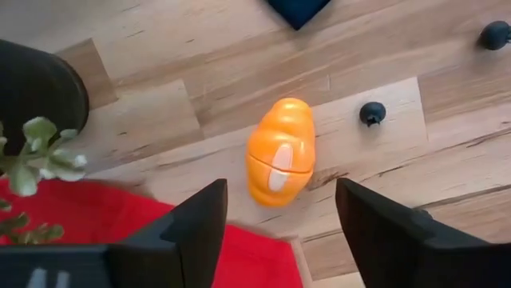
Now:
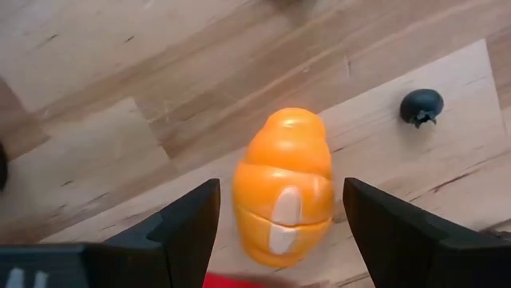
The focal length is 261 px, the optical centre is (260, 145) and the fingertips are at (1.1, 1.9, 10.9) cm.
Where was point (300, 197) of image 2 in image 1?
[292, 152]
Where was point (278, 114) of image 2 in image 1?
[282, 101]
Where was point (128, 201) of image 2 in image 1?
[163, 152]
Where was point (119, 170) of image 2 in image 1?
[162, 129]
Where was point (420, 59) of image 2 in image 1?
[375, 83]
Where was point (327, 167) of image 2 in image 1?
[311, 138]
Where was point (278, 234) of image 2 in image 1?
[275, 175]
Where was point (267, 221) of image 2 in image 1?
[269, 166]
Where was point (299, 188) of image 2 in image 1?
[291, 146]
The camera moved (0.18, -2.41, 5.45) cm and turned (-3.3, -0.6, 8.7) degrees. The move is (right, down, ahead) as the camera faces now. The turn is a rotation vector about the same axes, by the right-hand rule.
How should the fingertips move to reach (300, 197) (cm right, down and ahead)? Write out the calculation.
In image 1: (292, 152)
Lens distortion: small
Without the rotation = (292, 152) rotated by (3.3, 0.6, -8.7) degrees = (294, 132)
Parallax in y = 132 - 197 = -65 px
Pixels from centre = 132 - 145 = -13 px
Depth = (focal length · move down - pixels from centre · move ahead) / parallax = (261 · (-2.41) - (-13) · 5.45) / (-65) = (-629.01 - (-70.85)) / (-65) = -558.16 / (-65) = 8.6 cm
Right of the camera = (x - centre x) · depth / focal length = (300 - 260) · 8.6 / 261 = 1.3 cm
Down from the camera = (y - centre y) · depth / focal length = (197 - 145) · 8.6 / 261 = 1.7 cm
Offset = (right, down, depth) - fingertips = (1.3, 1.7, 8.6) - (1.1, 1.9, 10.9) = (0.2, -0.2, -2.3) cm
Between the fingers? yes
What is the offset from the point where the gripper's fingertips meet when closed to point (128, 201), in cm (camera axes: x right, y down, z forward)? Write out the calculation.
In image 1: (163, 152)
Lens distortion: small
Without the rotation = (163, 152) rotated by (3.3, 0.6, -8.7) degrees = (167, 151)
Parallax in y = 151 - 201 = -50 px
Pixels from centre = 151 - 145 = 6 px
Depth = (focal length · move down - pixels from centre · move ahead) / parallax = (261 · (-2.41) - 6 · 5.45) / (-50) = (-629.01 - 32.7) / (-50) = -661.71 / (-50) = 13.2 cm
Right of the camera = (x - centre x) · depth / focal length = (128 - 260) · 13.2 / 261 = -6.7 cm
Down from the camera = (y - centre y) · depth / focal length = (201 - 145) · 13.2 / 261 = 2.8 cm
Offset = (right, down, depth) - fingertips = (-6.7, 2.8, 13.2) - (1.1, 1.9, 10.9) = (-7.8, 0.9, 2.3) cm
Between the fingers? no
